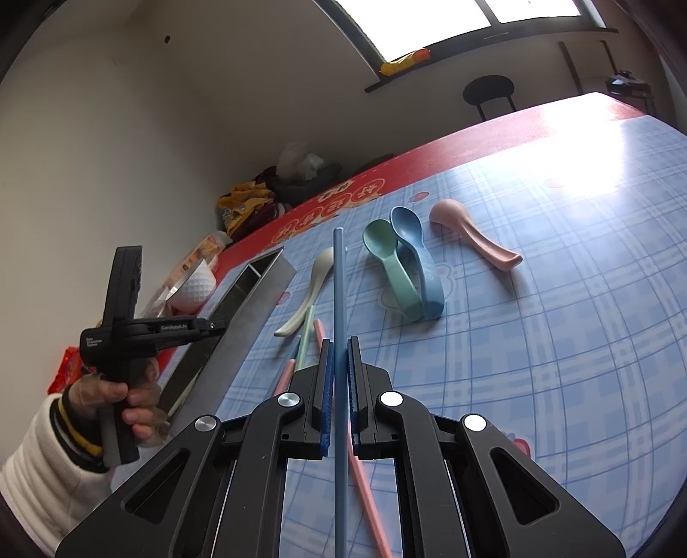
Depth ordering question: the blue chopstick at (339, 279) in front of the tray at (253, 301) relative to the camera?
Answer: Yes
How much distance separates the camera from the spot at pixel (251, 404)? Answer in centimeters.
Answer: About 22.0 cm
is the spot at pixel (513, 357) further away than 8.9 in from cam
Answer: No
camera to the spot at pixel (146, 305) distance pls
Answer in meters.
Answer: About 0.765 m
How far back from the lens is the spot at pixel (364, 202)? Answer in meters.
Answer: About 0.424 m
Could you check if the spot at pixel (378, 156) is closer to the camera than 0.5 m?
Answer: No
